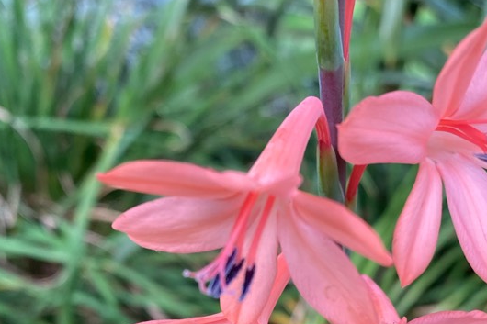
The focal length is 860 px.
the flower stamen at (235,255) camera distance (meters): 0.182
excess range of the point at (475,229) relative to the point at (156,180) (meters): 0.026
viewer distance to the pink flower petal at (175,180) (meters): 0.160
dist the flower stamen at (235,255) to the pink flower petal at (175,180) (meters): 0.028
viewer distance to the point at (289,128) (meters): 0.177
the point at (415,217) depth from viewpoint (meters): 0.181
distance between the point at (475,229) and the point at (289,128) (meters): 0.046
